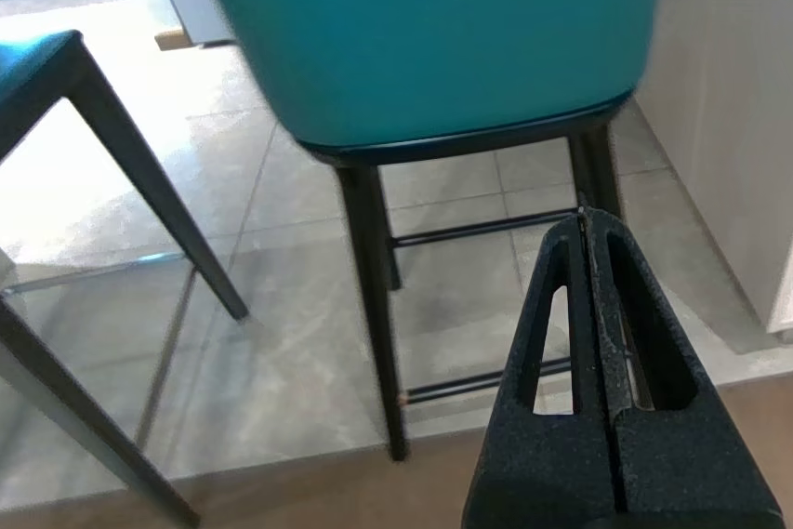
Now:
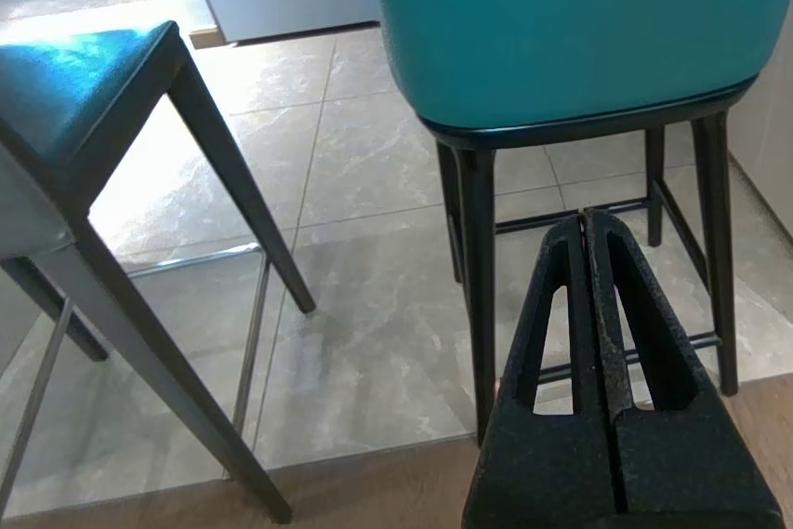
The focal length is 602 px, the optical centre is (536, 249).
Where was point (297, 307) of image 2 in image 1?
[228, 313]
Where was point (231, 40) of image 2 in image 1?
[197, 42]
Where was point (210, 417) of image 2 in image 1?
[101, 431]
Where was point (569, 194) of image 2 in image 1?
[512, 202]
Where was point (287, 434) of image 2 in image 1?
[205, 442]
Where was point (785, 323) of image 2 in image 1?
[711, 335]
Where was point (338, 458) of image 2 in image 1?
[253, 467]
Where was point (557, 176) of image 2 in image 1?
[502, 183]
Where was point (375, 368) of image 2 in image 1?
[299, 376]
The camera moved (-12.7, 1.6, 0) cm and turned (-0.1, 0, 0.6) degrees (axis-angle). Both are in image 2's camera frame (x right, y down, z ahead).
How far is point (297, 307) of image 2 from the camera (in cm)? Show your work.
Match in image 1: (228, 313)
Lens distortion: small
Corrected for the turn = (228, 313) rotated by (0.1, 0, -0.6) degrees = (229, 315)
Shift in x = 229 - 297 = -68 px
Pixels from centre = 229 - 536 = -307 px
Depth = (focal length × move right - pixels from centre × move ahead) / shift = (602 × (-12.7) - (-307) × 0) / (-68) = (-7645.4 - 0) / (-68) = -7645.4 / (-68) = 112.4 cm
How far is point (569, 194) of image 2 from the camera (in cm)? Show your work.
Match in image 1: (512, 202)
Lens distortion: small
Corrected for the turn = (512, 202) rotated by (0.1, 0, -0.6) degrees = (512, 201)
Shift in x = 512 - 569 = -57 px
Pixels from centre = 512 - 536 = -24 px
Depth = (focal length × move right - pixels from centre × move ahead) / shift = (602 × (-12.7) - (-24) × 0) / (-57) = (-7645.4 - 0) / (-57) = -7645.4 / (-57) = 134.1 cm
